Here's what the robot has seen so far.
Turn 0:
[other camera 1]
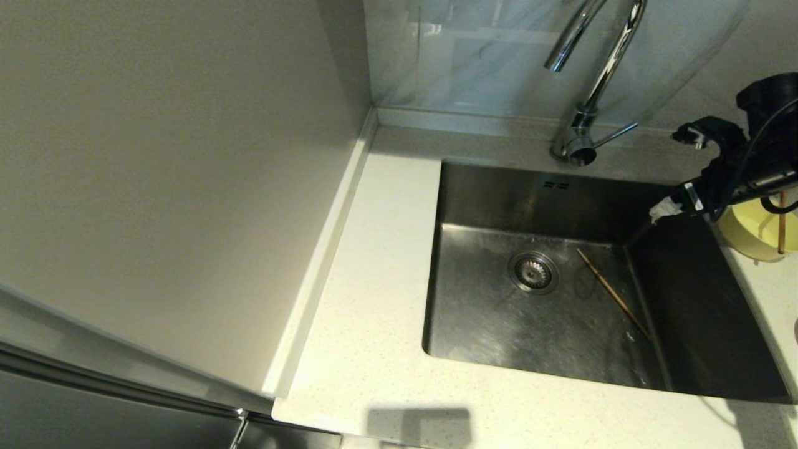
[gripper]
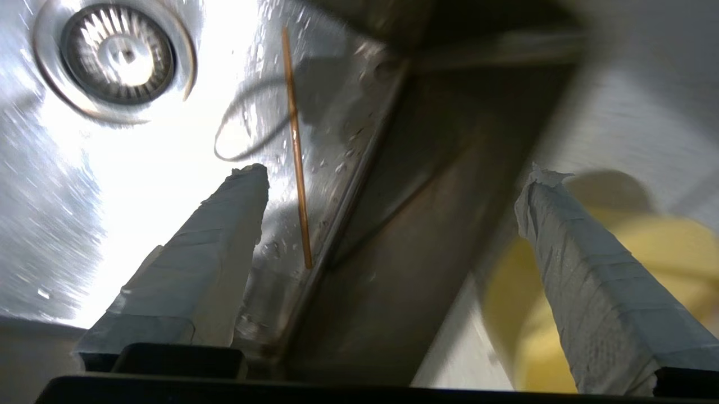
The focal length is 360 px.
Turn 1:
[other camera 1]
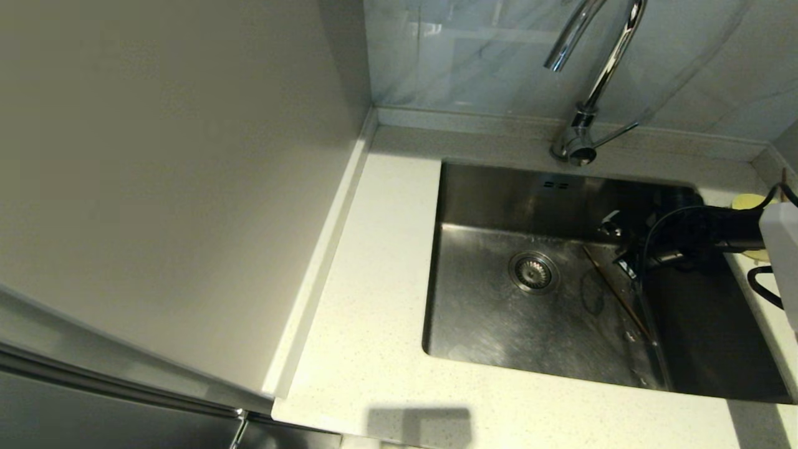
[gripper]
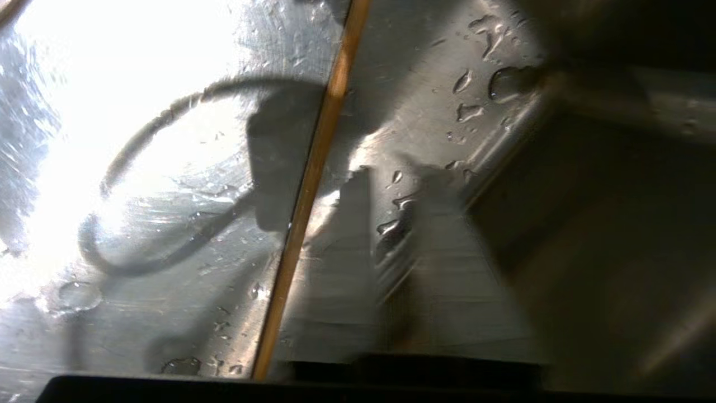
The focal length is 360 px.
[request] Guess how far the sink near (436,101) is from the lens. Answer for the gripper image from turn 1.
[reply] 6.4 inches
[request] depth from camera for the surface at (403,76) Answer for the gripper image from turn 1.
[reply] 6.1 inches
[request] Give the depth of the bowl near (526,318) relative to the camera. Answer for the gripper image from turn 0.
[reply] 6.5 inches
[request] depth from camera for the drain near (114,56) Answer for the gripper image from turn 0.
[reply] 11.8 inches
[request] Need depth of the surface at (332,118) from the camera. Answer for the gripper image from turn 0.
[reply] 14.5 inches
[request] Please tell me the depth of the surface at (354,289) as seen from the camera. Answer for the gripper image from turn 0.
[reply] 13.6 inches
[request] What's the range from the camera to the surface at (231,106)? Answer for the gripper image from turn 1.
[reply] 5.6 inches
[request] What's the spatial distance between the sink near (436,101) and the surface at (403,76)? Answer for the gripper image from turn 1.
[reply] 0.8 inches
